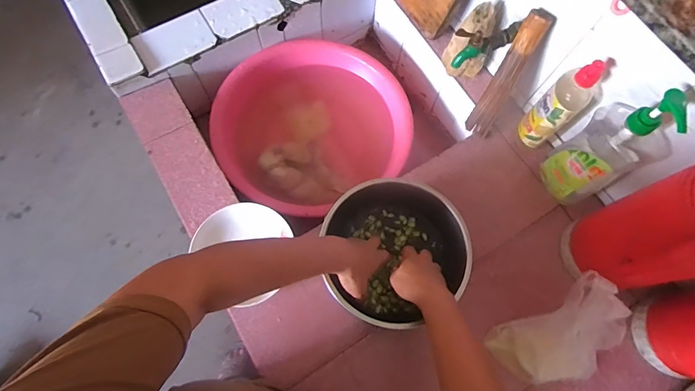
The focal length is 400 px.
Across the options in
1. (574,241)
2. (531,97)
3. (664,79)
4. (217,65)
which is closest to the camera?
(664,79)

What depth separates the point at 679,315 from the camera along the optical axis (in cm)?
60.0

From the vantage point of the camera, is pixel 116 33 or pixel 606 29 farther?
pixel 116 33

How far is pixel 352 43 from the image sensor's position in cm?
102.8

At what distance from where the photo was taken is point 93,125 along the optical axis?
157.8 centimetres

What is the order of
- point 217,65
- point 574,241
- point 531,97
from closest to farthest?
point 574,241
point 531,97
point 217,65

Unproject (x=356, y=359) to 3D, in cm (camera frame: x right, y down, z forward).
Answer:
(1.5, 26.7, 64.3)

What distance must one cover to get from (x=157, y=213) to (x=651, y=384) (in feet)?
4.893

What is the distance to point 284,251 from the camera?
477 millimetres

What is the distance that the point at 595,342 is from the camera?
536 millimetres

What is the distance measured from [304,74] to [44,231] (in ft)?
3.957

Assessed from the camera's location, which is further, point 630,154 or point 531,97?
point 531,97

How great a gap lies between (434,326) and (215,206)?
0.433 m

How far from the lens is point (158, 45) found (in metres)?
0.799

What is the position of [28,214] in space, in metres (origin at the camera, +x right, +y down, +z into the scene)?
(-1.167, 0.068, 1.446)

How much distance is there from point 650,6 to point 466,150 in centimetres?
45.6

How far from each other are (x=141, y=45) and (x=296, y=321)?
24.52 inches

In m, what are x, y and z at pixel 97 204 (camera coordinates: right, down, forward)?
(-0.919, 0.032, 1.455)

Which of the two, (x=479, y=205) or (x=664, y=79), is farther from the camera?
(x=479, y=205)

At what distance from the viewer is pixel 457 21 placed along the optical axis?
31.05 inches

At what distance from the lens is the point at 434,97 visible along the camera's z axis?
93.9 centimetres

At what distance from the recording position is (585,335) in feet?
1.736

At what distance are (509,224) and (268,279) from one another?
0.493m
